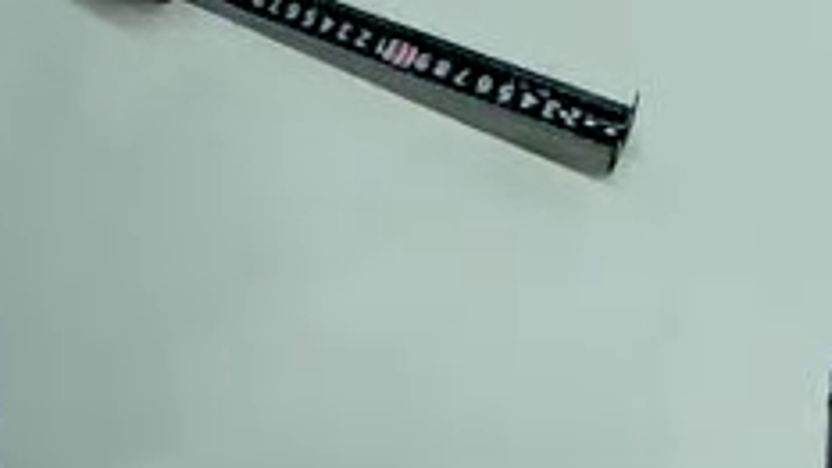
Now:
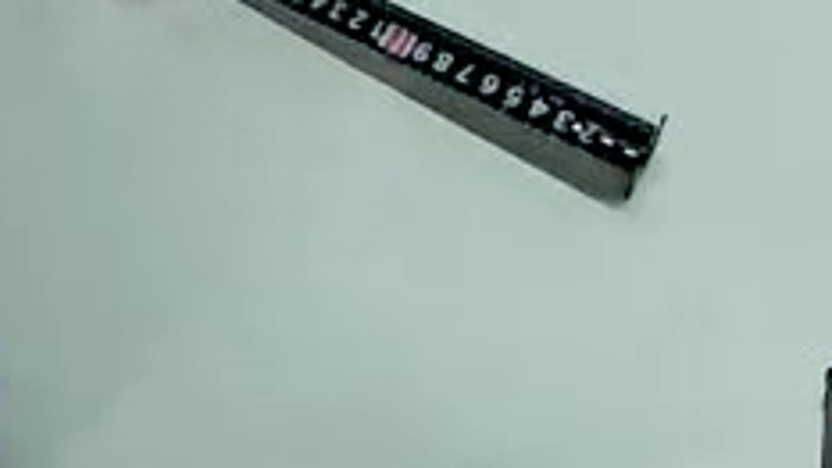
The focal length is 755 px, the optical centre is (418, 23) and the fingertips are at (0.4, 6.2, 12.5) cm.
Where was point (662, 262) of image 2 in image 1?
[645, 224]
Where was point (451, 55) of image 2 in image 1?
[448, 62]
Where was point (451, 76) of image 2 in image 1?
[450, 80]
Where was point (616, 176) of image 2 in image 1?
[599, 152]
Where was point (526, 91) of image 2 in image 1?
[516, 87]
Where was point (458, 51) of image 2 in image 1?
[454, 58]
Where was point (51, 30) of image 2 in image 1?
[71, 63]
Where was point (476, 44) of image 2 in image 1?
[469, 51]
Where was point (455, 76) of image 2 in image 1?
[453, 80]
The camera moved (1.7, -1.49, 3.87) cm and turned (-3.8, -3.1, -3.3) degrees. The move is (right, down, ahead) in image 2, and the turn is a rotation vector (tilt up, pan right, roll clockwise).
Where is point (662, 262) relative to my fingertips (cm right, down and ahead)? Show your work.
Match in image 1: (645, 224)
Lens distortion: noticeable, but triangulation still works here
Corrected for the turn = (645, 224) rotated by (3.8, 3.1, 3.3) degrees = (676, 188)
Disparity in y = 188 - 262 = -74 px
Pixels from centre = 188 - 23 = 165 px
Depth = (focal length * move down - pixels from centre * move ahead) / disparity = (755 * (-1.49) - 165 * 3.87) / (-74) = (-1124.95 - 638.55) / (-74) = -1763.5 / (-74) = 23.8 cm
Right of the camera: about 8.3 cm
Down from the camera: about 8.1 cm
From the fingertips = (right, down, depth) - fingertips = (8.3, 8.1, 23.8) - (0.4, 6.2, 12.5) = (7.9, 1.9, 11.3) cm
Is that point where the fingertips would close? no
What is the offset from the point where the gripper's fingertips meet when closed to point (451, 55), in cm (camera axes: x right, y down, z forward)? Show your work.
Match in image 1: (448, 62)
Lens distortion: small
Corrected for the turn = (448, 62) rotated by (3.8, 3.1, 3.3) degrees = (488, 15)
Disparity in y = 15 - 55 = -40 px
Pixels from centre = 15 - 23 = -8 px
Depth = (focal length * move down - pixels from centre * move ahead) / disparity = (755 * (-1.49) - (-8) * 3.87) / (-40) = (-1124.95 - (-30.96)) / (-40) = -1093.99 / (-40) = 27.3 cm
Right of the camera = (x - centre x) * depth / focal length = (451 - 418) * 27.3 / 755 = 1.2 cm
Down from the camera = (y - centre y) * depth / focal length = (55 - 23) * 27.3 / 755 = 1.2 cm
From the fingertips = (right, down, depth) - fingertips = (1.2, 1.2, 27.3) - (0.4, 6.2, 12.5) = (0.8, -5.0, 14.8) cm
Is that point where the fingertips would close? no
